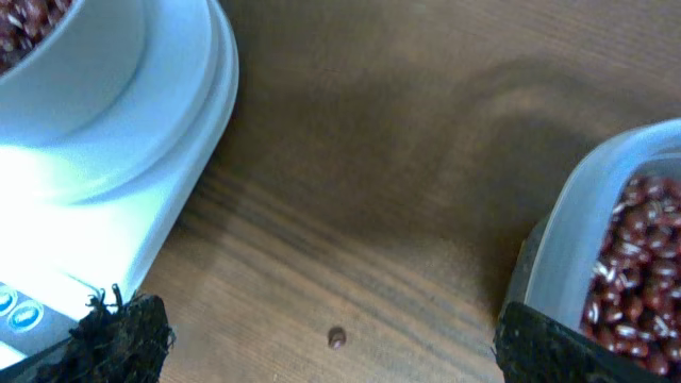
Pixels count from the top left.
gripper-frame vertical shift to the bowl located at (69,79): 6 cm up
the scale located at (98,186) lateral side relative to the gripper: Left
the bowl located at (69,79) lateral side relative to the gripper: Left
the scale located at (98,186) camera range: 15 cm
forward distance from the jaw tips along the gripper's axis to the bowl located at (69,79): 5 cm
